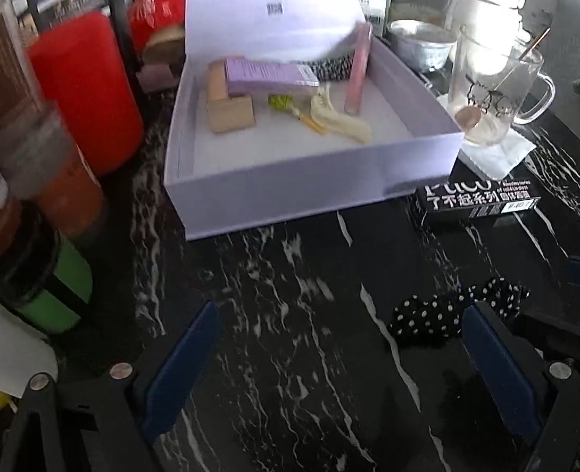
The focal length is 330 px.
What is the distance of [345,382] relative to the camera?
0.582 ft

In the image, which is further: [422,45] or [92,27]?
[422,45]

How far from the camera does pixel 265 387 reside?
0.18m

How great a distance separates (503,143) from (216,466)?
0.38 meters

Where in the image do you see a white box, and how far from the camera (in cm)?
(286, 175), 21.2 cm

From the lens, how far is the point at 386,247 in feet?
0.75

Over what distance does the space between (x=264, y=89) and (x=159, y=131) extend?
13.4 centimetres

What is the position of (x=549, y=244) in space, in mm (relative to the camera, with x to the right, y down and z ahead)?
(216, 12, 211)

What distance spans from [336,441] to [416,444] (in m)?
0.05

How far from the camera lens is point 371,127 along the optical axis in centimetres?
30.3

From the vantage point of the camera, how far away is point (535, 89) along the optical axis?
45.7 cm

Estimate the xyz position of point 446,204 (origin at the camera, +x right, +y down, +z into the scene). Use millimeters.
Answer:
(115, -23, 222)

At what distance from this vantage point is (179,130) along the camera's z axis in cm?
25.3

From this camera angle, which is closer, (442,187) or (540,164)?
(442,187)

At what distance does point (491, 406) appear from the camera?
153 millimetres

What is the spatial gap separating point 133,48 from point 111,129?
15.4 centimetres

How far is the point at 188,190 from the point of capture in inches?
8.13

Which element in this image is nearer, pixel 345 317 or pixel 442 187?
pixel 345 317
